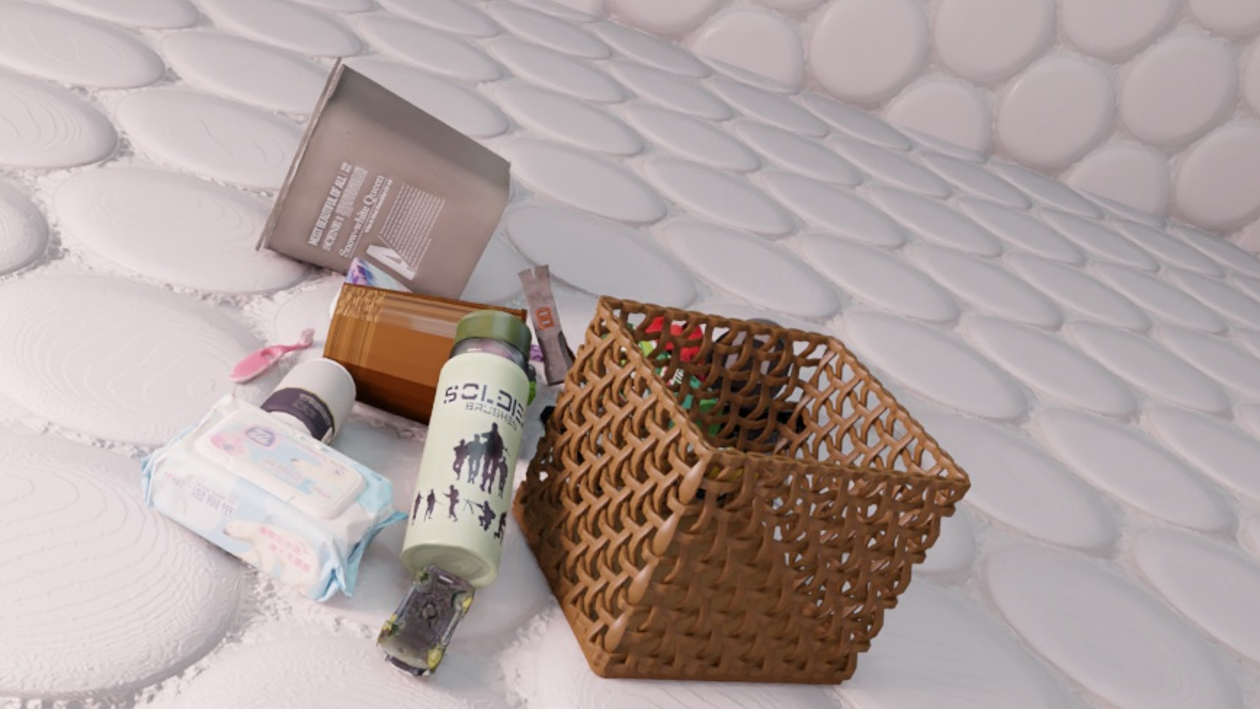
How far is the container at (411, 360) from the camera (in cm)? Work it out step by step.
Edges: (331, 315), (449, 355)
Real span parallel to the image plane ≈ 11.5 cm
Apparent span = √((449 - 331)² + (355 - 315)²) = 125 px
Focal length ≈ 1330 px
Depth = focal length × real span / apparent span = 1330 × 11.5 / 125 = 122.4 cm
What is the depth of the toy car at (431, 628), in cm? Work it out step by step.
Edges: (449, 572), (399, 667)
Real span parallel to the image plane ≈ 7.8 cm
Apparent span = √((449 - 399)² + (667 - 572)²) = 107 px
Depth = focal length × real span / apparent span = 1330 × 7.8 / 107 = 97.0 cm
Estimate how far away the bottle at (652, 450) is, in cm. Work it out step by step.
Edges: (594, 438), (731, 448)
Real span parallel to the image plane ≈ 13.0 cm
Apparent span = √((731 - 594)² + (448 - 438)²) = 137 px
Depth = focal length × real span / apparent span = 1330 × 13.0 / 137 = 126.2 cm
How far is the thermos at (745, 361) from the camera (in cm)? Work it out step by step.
Edges: (749, 318), (749, 405)
Real span parallel to the image plane ≈ 9.3 cm
Apparent span = 405 - 318 = 87 px
Depth = focal length × real span / apparent span = 1330 × 9.3 / 87 = 142.2 cm
